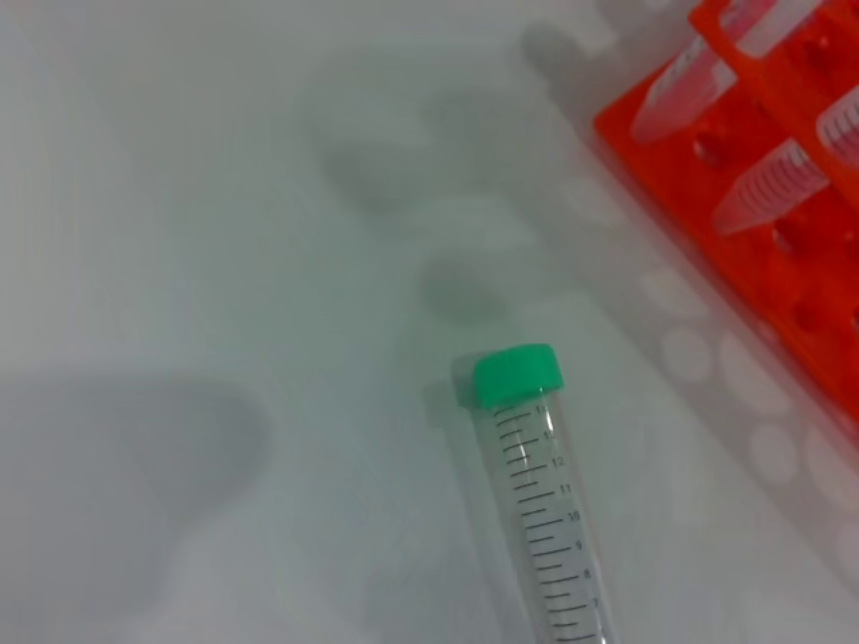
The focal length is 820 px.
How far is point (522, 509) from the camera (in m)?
0.18
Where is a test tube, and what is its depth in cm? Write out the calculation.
Location: (524, 436)
Endpoints: (499, 508), (581, 491)
Span in the image = √((581 - 499)² + (508 - 491)²) = 84 px
True span ≈ 1.9 cm
Depth = focal length · true span / span in the image = 820 · 1.9 / 84 = 18.5 cm
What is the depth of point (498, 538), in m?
0.18
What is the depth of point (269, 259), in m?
0.18
